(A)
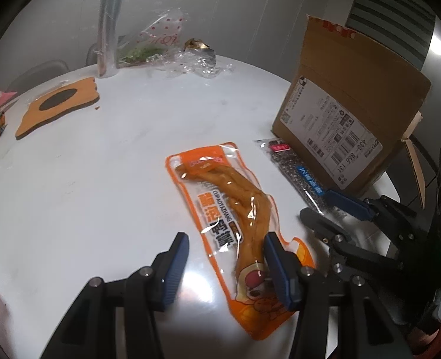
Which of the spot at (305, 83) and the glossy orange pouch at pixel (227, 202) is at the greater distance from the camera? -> The spot at (305, 83).
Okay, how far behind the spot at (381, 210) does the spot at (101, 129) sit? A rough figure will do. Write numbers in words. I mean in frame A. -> Seven centimetres.
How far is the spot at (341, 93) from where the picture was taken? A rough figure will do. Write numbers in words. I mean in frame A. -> Fourteen centimetres.
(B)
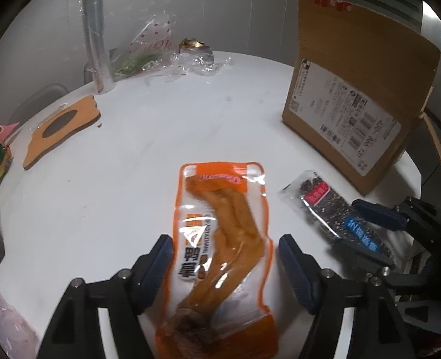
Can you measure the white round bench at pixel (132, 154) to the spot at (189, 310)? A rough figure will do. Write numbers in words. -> Seventeen centimetres.
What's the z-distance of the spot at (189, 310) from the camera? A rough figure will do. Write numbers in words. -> Nine centimetres.
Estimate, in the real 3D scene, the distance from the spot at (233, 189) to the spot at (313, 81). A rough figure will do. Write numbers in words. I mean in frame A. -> Sixteen centimetres.
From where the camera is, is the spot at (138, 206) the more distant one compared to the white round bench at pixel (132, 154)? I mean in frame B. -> No.
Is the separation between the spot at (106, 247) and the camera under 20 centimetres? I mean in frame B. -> Yes.
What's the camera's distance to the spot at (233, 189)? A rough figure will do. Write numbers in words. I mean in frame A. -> Sixteen centimetres.
